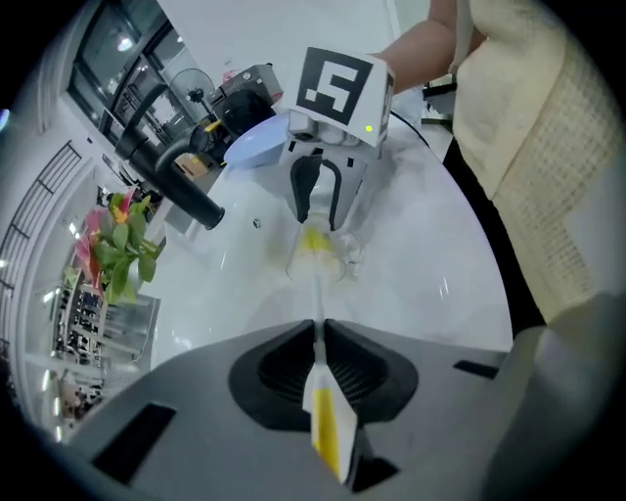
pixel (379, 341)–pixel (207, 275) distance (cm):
19.4
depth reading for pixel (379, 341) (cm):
6.6
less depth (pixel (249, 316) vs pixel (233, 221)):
pixel (249, 316)
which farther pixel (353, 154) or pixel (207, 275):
pixel (207, 275)
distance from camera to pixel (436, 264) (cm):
10.8
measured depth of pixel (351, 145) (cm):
12.5
